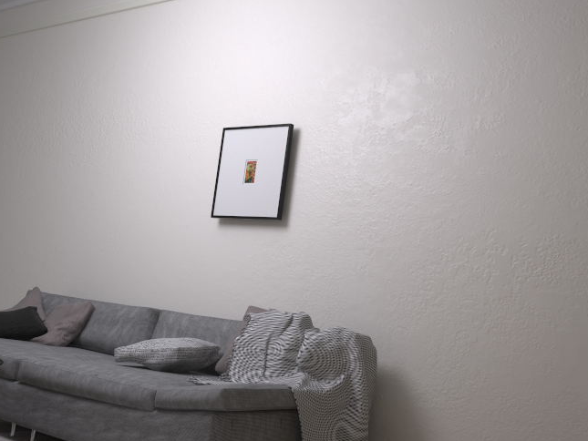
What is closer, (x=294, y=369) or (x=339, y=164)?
(x=294, y=369)

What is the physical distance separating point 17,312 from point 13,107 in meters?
2.44

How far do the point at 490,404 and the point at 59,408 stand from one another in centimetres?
205

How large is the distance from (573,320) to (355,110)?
1.73 metres

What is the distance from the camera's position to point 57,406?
13.0 ft

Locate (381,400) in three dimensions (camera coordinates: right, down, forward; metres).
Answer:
(0.45, 0.92, 4.12)

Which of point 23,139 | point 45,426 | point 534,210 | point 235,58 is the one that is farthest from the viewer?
point 23,139

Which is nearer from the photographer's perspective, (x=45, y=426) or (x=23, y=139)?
(x=45, y=426)

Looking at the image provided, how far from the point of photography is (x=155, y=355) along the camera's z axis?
4103 millimetres

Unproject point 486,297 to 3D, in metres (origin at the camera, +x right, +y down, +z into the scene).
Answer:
(0.92, 0.37, 3.82)

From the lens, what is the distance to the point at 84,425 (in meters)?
3.81

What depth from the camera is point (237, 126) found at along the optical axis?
204 inches

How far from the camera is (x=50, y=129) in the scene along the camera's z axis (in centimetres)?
662

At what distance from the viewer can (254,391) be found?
134 inches

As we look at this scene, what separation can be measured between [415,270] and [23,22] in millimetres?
4678

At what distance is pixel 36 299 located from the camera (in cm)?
557

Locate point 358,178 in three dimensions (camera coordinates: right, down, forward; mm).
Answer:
(359, -235, 4456)

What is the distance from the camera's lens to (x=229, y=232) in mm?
5066

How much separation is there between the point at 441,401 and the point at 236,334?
1103 mm

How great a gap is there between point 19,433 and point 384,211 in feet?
7.51

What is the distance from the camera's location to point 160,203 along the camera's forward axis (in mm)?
5552

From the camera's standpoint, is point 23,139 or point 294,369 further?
point 23,139

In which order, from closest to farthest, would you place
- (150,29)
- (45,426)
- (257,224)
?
1. (45,426)
2. (257,224)
3. (150,29)
